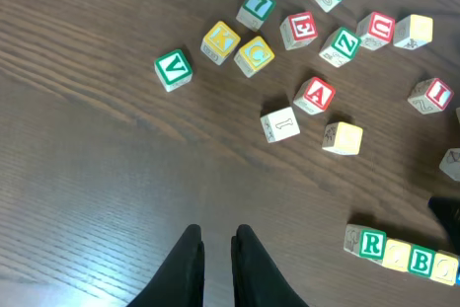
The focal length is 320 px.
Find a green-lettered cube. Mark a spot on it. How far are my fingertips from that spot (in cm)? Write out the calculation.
Where the fingertips would meet: at (212, 243), depth: about 9.5 cm
Green-lettered cube: at (172, 68), depth: about 33.1 cm
Forward = object depth - fingertip depth = 33.1 - 9.5 = 23.6 cm
Right of the fingertips: about -4.3 cm
Down from the fingertips: about -9.7 cm
Total distance = sqrt(forward^2 + right^2 + down^2) = sqrt(23.6^2 + (-4.3)^2 + (-9.7)^2) = 25.9 cm
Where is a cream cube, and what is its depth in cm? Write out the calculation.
Position in the image: (279, 124)
Edges: (265, 130), (295, 119)
Size in pixels = sqrt((295 - 265)^2 + (130 - 119)^2) = 32 px
Actual size: about 3.5 cm
Depth = focal length * actual size / size in pixels = 320 * 3.5 / 32 = 35.0 cm
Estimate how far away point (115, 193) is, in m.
0.339
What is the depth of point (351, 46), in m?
0.364
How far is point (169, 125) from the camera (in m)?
0.354
